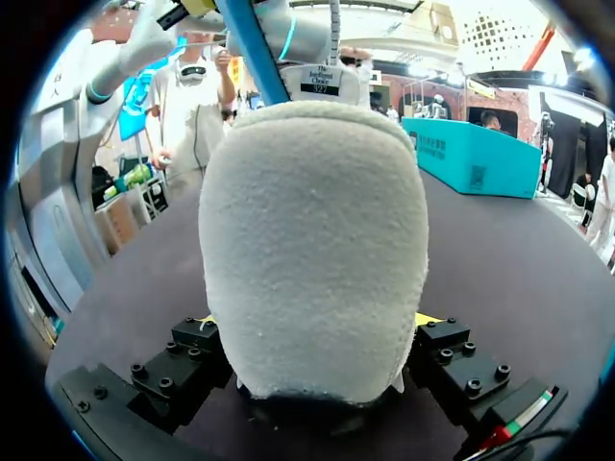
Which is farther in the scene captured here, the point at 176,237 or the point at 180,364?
the point at 176,237

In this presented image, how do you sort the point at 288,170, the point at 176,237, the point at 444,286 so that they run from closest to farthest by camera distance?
the point at 288,170 → the point at 444,286 → the point at 176,237

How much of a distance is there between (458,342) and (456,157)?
0.382 m

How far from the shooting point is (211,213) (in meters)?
0.049

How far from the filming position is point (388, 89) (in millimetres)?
4541

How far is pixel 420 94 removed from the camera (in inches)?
166.93

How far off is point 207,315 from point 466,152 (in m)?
0.448

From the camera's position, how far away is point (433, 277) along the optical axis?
6.22 inches

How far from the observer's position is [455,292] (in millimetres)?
138

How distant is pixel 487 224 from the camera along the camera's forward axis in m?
0.223

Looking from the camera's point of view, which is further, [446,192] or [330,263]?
[446,192]

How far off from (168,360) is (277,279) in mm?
60

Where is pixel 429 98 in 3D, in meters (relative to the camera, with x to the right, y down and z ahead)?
(3.078, -3.950, 4.187)

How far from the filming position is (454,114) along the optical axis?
4.050m

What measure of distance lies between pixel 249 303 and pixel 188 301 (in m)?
0.149

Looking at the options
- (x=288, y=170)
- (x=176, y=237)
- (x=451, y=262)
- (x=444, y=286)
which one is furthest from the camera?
(x=176, y=237)

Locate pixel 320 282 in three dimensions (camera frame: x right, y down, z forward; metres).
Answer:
(0.000, 0.011, 0.047)

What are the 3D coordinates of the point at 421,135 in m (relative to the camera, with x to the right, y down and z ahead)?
(0.265, -0.267, 0.443)

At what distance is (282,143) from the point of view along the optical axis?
0.043 m

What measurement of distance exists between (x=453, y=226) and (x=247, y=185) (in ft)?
0.860

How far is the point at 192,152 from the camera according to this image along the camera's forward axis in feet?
2.533

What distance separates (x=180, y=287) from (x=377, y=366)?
7.74 inches

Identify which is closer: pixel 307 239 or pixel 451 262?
pixel 307 239
